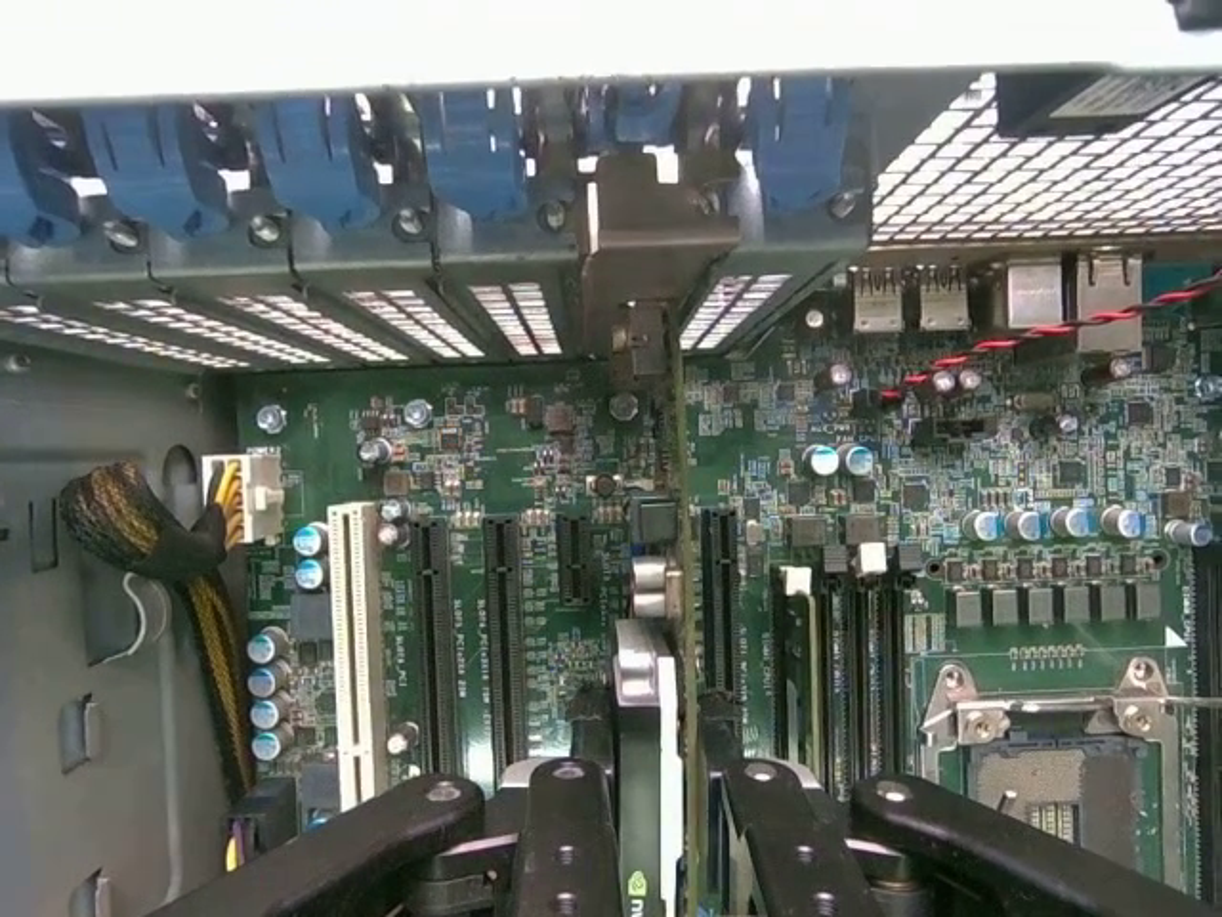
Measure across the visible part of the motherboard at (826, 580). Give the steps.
True size ≈ 27.3 cm
Opposite edges: (251, 548), (1193, 601)
Size in the image = √((1193 - 251)² + (601 - 548)²) = 943 px
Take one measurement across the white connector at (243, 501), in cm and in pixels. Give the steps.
True size ≈ 2.3 cm
Opposite edges: (243, 453), (243, 543)
Size in the image = 543 - 453 = 90 px
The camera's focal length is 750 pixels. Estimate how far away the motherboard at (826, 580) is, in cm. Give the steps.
Depth = focal length × true size / size in the image = 750 × 27.3 / 943 = 21.7 cm
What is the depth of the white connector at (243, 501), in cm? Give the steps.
Depth = focal length × true size / size in the image = 750 × 2.3 / 90 = 19.2 cm
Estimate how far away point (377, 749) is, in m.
0.205
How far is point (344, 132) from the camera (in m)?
0.092
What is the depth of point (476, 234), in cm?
10.6
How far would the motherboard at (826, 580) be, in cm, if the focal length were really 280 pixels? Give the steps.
Depth = focal length × true size / size in the image = 280 × 27.3 / 943 = 8.1 cm
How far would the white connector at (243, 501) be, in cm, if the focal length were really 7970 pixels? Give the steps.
Depth = focal length × true size / size in the image = 7970 × 2.3 / 90 = 203.7 cm
